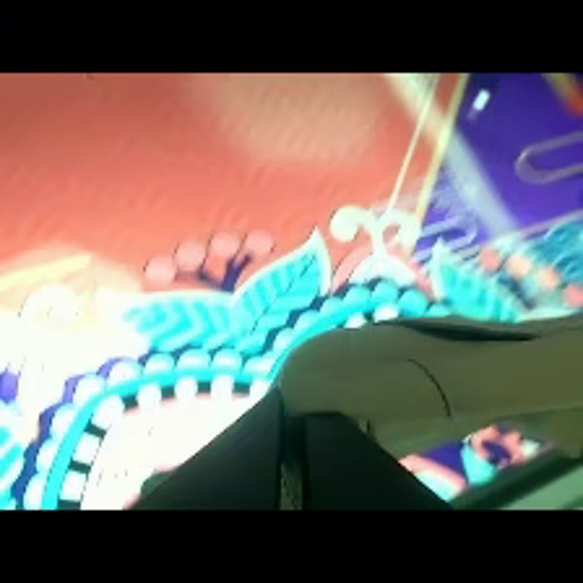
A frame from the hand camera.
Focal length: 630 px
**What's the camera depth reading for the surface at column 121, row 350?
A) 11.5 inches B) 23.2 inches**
B

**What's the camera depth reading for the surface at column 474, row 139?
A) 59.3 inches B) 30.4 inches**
B

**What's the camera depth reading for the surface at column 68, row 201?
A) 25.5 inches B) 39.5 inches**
A

